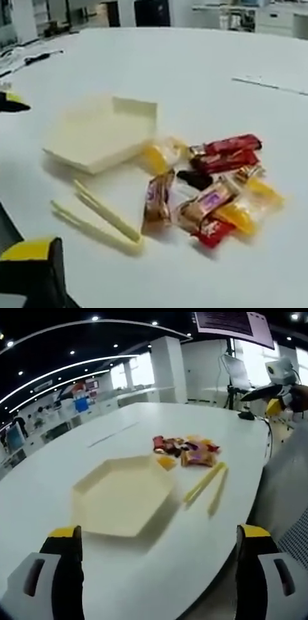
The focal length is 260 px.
> From this vantage point, how far off is the snacks at [215, 179]? Roughly is fine. Reply in plain English.
The snacks at [215, 179] sits about 34 centimeters away.
> Pixel [111, 184] is how far from the camera? Roughly is fine. Reply in plain English.
Estimated at 37 centimeters.
> From the camera's point of view, is pixel [246, 269] or pixel [277, 25] farther away? Reply in plain English.
I'd go with pixel [277, 25].
> How far back from the lens is pixel [10, 77]? Roughly is fine. Reply in plain English.
Approximately 102 centimeters.
